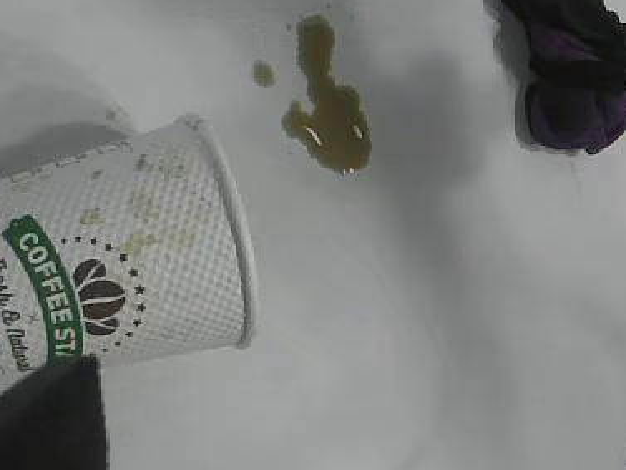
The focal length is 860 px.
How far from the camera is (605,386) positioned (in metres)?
0.480

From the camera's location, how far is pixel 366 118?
39.7cm

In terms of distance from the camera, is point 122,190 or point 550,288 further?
point 550,288

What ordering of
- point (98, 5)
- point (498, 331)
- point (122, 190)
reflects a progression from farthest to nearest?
point (498, 331) > point (98, 5) > point (122, 190)

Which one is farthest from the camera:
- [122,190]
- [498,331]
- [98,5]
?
[498,331]

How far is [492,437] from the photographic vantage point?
1.454ft

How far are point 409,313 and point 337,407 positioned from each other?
0.057 m

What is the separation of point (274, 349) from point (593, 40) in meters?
0.214

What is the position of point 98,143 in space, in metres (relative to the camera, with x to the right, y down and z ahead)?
(-0.084, -0.036, 0.346)

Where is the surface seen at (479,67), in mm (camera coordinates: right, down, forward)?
(83, -84, 423)

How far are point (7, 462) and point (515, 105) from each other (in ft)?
1.235

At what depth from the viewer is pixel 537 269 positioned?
45.1cm

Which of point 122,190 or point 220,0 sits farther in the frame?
point 220,0

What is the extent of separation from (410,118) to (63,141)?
6.29 inches

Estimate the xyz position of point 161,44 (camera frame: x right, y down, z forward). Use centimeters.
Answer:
(-6.1, -7.8, 35.4)

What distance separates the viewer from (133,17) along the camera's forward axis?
34.8 centimetres

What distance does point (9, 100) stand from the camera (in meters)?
0.329

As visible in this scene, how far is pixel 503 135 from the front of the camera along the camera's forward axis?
433mm

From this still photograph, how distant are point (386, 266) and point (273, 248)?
0.060 metres

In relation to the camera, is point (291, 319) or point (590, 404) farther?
point (590, 404)

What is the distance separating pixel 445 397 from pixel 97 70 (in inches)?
8.93

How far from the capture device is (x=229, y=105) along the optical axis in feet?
1.208

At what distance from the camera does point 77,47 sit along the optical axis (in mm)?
339
